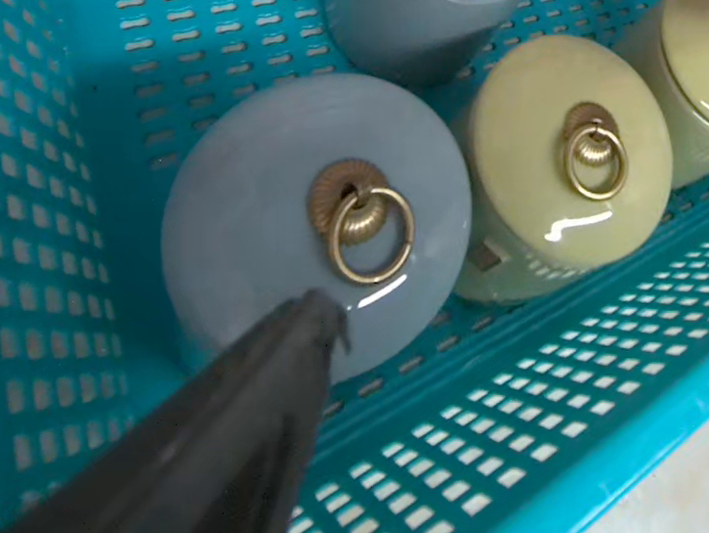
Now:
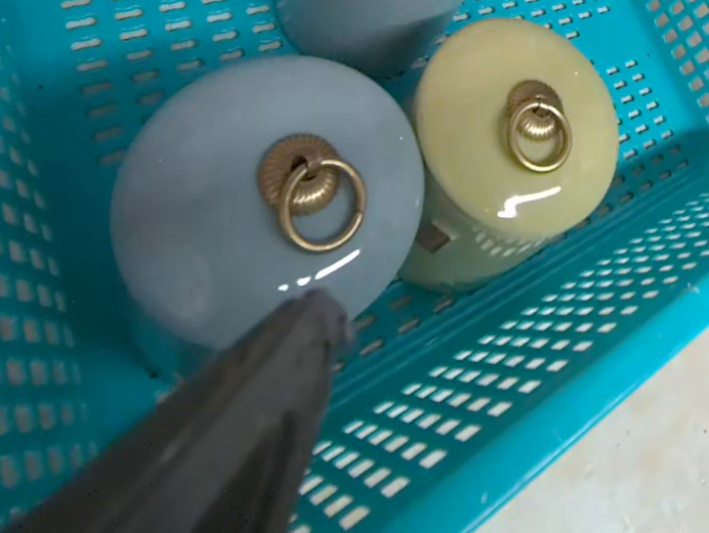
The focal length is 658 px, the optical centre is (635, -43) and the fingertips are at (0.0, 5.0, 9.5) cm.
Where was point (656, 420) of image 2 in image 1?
[693, 451]
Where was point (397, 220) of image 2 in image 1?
[445, 247]
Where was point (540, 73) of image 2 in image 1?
[597, 96]
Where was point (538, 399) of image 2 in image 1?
[584, 445]
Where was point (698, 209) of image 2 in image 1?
out of view
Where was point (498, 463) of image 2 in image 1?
[547, 516]
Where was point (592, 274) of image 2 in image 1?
[633, 298]
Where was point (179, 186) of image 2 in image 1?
[230, 206]
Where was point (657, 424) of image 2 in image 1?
[694, 455]
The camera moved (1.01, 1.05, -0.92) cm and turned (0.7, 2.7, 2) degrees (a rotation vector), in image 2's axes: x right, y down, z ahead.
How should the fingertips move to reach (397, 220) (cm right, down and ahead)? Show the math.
In image 1: (445, 247)
Lens distortion: small
With the camera's turn undone = (445, 247) rotated by (-0.7, -2.7, -2) degrees = (420, 268)
Parallax in y = 268 - 220 = 48 px
Pixels from centre = 268 - (-43) = 311 px
Depth = (focal length * move down - pixels from centre * move ahead) / parallax = (658 * 1.05 - 311 * (-0.92)) / 48 = (690.9 - (-286.12)) / 48 = 977.02 / 48 = 20.4 cm
Right of the camera: about -7.4 cm
Down from the camera: about 7.6 cm
From the fingertips = (right, down, depth) - fingertips = (-7.4, 7.6, 20.4) - (0.0, 5.0, 9.5) = (-7.4, 2.6, 10.9) cm
If I closed now, would that point be between the fingertips? no
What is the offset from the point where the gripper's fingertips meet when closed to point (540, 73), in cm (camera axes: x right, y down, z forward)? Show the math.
In image 1: (597, 96)
Lens distortion: small
With the camera's turn undone = (597, 96) rotated by (-0.7, -2.7, -2) degrees = (571, 107)
Parallax in y = 107 - 73 = 34 px
Pixels from centre = 107 - (-43) = 150 px
Depth = (focal length * move down - pixels from centre * move ahead) / parallax = (658 * 1.05 - 150 * (-0.92)) / 34 = (690.9 - (-138)) / 34 = 828.9 / 34 = 24.4 cm
Right of the camera: about -3.5 cm
Down from the camera: about 4.0 cm
From the fingertips = (right, down, depth) - fingertips = (-3.5, 4.0, 24.4) - (0.0, 5.0, 9.5) = (-3.5, -1.0, 14.9) cm
If I closed now, would that point be between the fingertips? no
